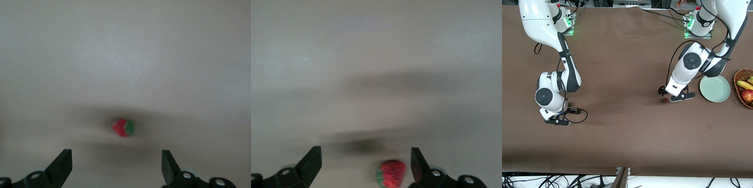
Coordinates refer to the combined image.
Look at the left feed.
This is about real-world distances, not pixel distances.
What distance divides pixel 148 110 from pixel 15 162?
25.2 centimetres

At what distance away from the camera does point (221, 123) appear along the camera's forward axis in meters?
0.268

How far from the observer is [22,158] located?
266 mm

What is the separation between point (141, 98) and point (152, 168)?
12.9 centimetres

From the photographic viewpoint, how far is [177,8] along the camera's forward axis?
25.3 centimetres

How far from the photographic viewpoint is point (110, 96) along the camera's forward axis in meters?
0.261

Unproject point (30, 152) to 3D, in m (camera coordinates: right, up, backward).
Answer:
(-0.170, -0.100, -0.265)

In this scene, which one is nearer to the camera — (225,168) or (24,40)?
(24,40)

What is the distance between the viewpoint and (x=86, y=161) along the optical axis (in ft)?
0.879

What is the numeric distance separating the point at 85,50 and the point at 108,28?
0.174 feet

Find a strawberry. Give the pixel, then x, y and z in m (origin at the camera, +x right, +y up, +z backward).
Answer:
[123,127], at (-0.005, -0.051, -0.243)

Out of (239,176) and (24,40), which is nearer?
(24,40)

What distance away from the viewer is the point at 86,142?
0.871 feet

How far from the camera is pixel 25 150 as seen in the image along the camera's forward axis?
10.42 inches

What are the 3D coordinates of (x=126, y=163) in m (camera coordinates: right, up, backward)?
(0.000, -0.120, -0.269)

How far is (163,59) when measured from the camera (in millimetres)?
258

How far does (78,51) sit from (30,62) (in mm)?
85
